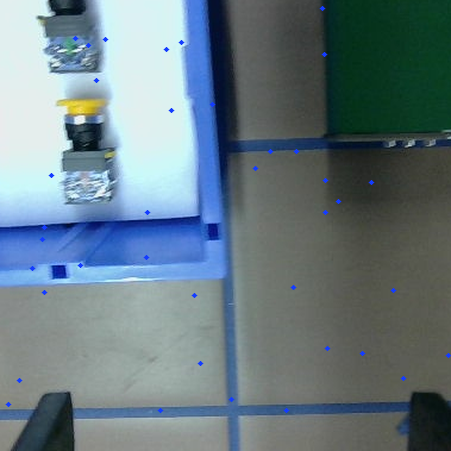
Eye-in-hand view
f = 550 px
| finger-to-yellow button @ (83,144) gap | 11.2 inches |
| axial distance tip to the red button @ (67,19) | 9.6 inches |
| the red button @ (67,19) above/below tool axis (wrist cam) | up 6.3 inches |
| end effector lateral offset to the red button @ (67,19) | left 4.3 inches |
